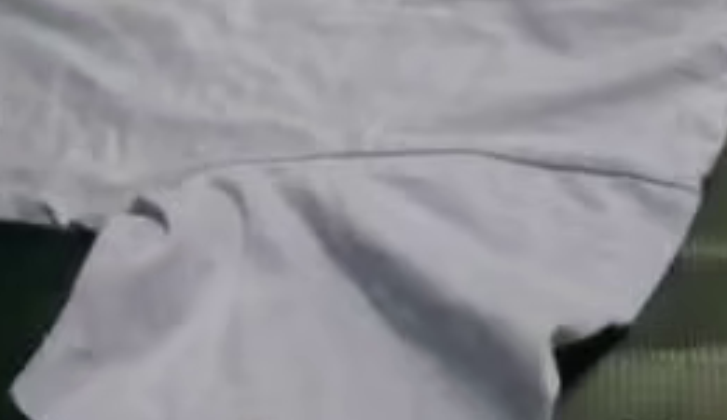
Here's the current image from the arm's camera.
### What is the distance between the point at (247, 382) and the point at (202, 119), measured point to point? (in inches) Format: JSON
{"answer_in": 5.0}

### Guess how far the point at (247, 382) is from the lens. (in inches) Format: JSON
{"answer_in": 10.4}

### How far off is the point at (485, 161) from whoever took this picture? (in inches) Format: JSON
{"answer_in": 12.0}

### Estimate the camera's range to the point at (697, 343). (in inches) Format: JSON
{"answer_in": 10.0}

